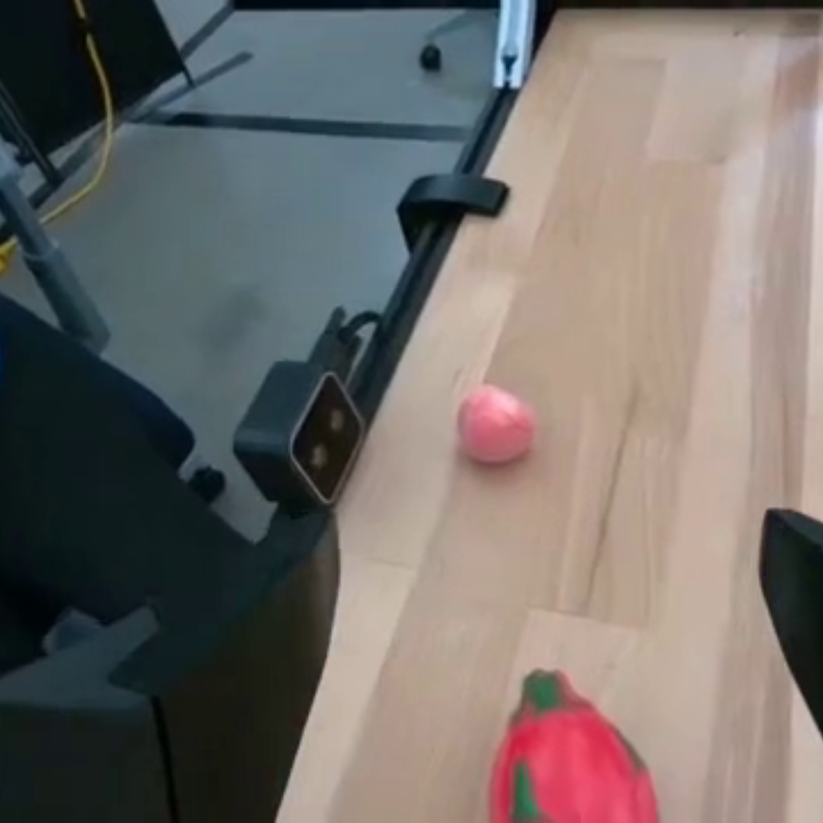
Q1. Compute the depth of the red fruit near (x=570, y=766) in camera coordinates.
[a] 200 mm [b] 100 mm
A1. a

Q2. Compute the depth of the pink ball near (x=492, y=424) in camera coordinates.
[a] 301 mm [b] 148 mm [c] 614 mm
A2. a

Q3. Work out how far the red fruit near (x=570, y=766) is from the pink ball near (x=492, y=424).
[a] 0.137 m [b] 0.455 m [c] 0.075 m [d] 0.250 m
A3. a

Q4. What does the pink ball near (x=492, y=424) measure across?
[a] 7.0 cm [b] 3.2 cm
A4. b

